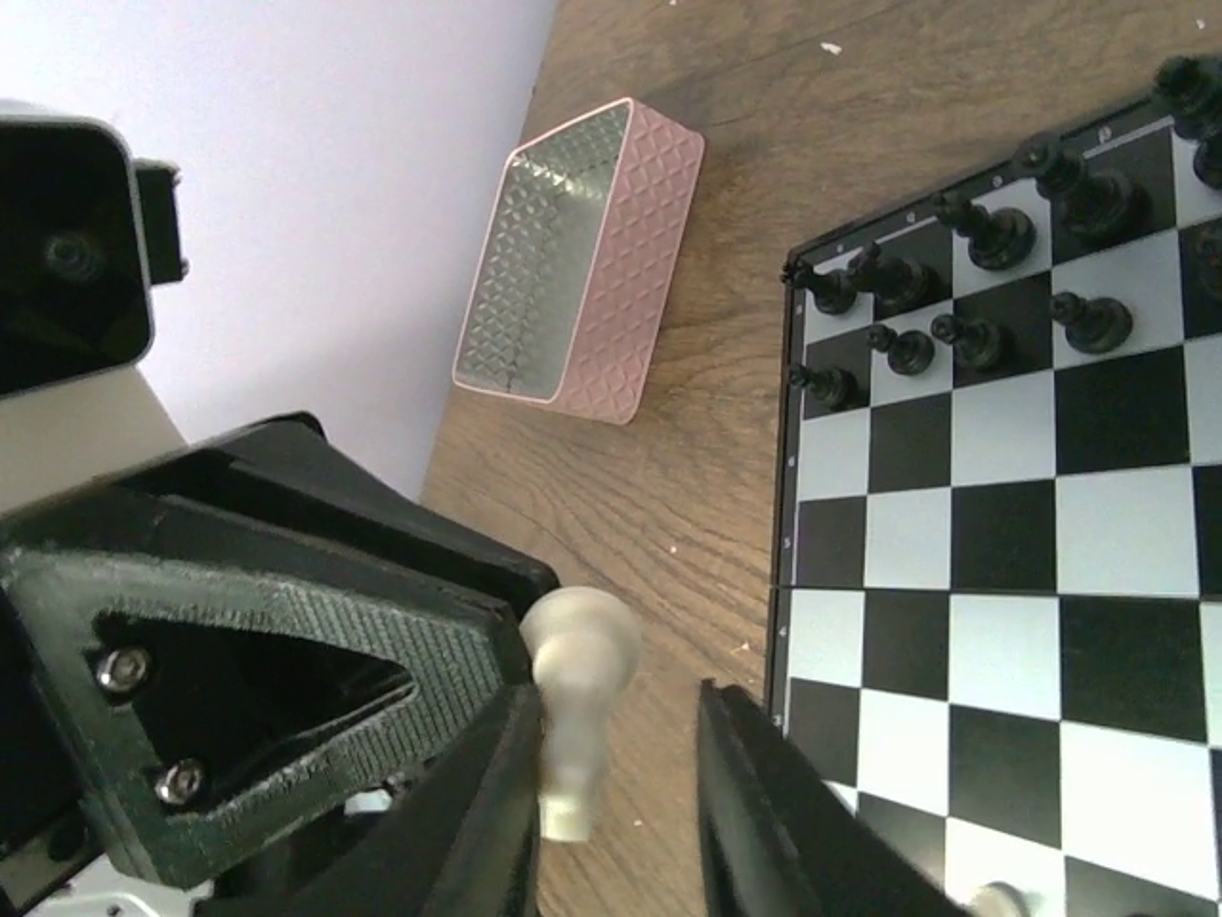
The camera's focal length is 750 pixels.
width check, the pawn at pixel [1096, 325] vs 4.4 cm: is it wider
No.
Please estimate how far the board at pixel [995, 650] lies from the pink tray at pixel [621, 211].
28 cm.
